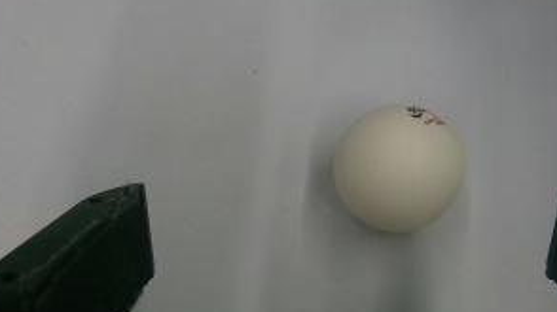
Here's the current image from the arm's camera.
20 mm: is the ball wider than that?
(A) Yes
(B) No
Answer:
A
